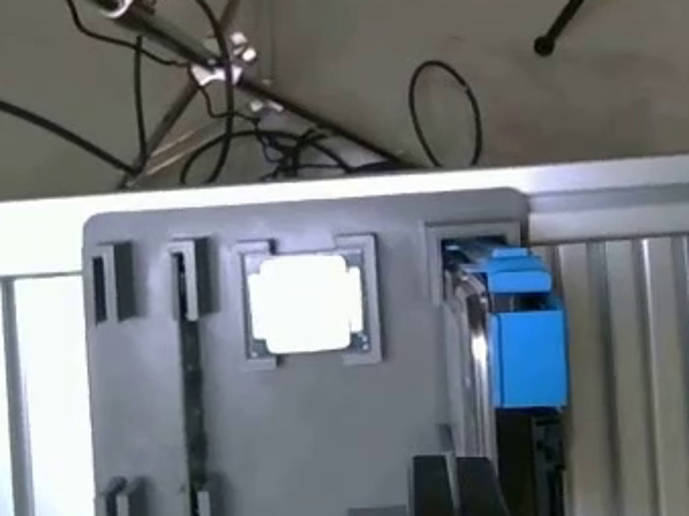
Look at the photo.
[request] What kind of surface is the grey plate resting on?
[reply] A silvery, grooved metal surface
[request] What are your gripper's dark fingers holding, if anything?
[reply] Nothing that can be seen
[request] Give the 3D distance separating the grey holder @ [149, 409] and pixel [425, 395]. Use m. Leave out the unit.
[reply] 0.128
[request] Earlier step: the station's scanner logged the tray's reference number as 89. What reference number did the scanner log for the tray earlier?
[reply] The scanner logged reference number 89.
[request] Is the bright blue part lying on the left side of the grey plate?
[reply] No, the bright blue part is on the right side.
